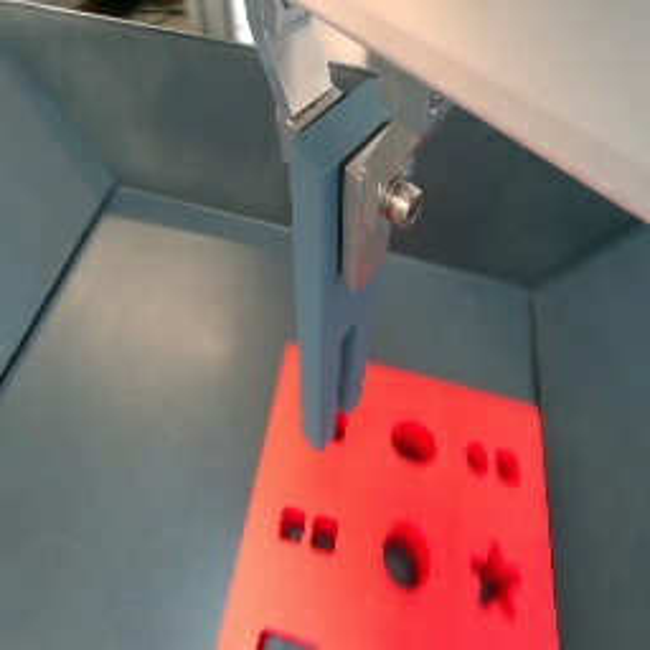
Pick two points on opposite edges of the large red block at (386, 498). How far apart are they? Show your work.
Real size ≈ 23.1 cm
Edge pixels: (252, 498), (544, 498)
Size in pixels = 544 - 252 = 292 px
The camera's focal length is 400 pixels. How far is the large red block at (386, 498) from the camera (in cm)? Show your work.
Depth = focal length · real size / size in pixels = 400 · 23.1 / 292 = 31.6 cm
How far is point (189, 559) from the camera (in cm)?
33.1
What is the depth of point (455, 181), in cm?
41.9
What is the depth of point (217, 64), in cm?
40.1
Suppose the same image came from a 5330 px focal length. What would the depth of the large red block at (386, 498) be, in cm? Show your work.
Depth = focal length · real size / size in pixels = 5330 · 23.1 / 292 = 421.7 cm
